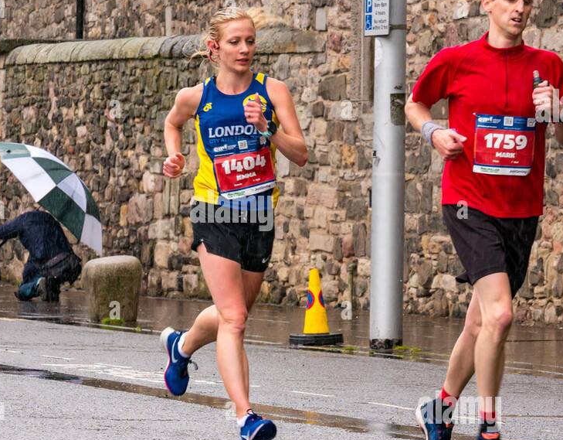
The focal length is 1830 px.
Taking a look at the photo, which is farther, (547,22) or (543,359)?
(547,22)

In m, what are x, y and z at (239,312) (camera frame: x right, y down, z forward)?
(-0.18, 0.40, 7.92)

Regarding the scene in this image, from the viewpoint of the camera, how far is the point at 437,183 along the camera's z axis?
17930mm

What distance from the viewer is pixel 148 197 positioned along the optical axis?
21.7m

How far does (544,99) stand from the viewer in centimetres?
718

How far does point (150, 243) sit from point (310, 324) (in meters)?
7.52

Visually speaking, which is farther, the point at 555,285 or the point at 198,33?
the point at 198,33

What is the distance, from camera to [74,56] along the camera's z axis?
23.3 meters

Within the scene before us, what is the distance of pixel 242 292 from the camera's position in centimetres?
803

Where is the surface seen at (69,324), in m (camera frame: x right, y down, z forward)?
(-1.89, 0.93, 16.32)

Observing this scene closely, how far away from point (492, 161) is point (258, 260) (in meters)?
1.30

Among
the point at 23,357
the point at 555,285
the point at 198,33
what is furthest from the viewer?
the point at 198,33

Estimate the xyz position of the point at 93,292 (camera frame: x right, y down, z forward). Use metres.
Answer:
(-1.74, 0.67, 16.81)

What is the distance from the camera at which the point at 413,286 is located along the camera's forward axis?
18.1m

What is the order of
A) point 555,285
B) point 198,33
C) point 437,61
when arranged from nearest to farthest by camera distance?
1. point 437,61
2. point 555,285
3. point 198,33

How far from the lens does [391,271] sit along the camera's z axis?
14.0 m

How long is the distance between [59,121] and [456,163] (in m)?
16.7

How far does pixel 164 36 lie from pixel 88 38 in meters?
5.33

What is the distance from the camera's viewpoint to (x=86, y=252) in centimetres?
2270

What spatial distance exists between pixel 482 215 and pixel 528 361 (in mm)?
5984

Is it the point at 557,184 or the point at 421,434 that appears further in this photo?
the point at 557,184

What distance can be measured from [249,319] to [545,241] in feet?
9.20

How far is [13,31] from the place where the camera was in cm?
3346
